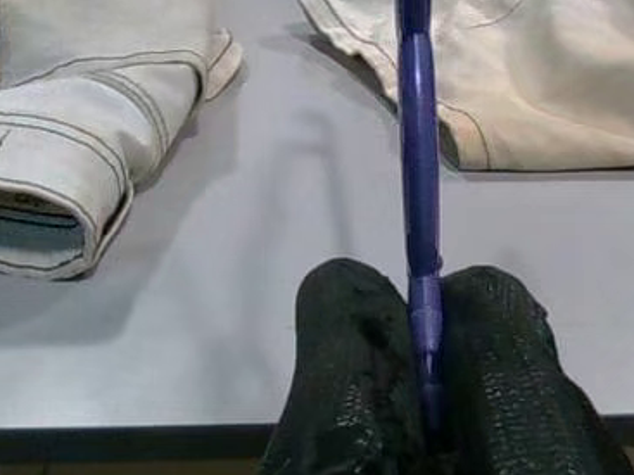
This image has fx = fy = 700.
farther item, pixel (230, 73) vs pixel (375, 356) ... Pixel (230, 73).
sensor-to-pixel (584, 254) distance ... 26 cm.
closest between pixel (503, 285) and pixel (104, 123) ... Pixel (503, 285).
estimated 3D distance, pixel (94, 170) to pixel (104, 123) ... 2 cm.
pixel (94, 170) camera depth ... 25 cm.
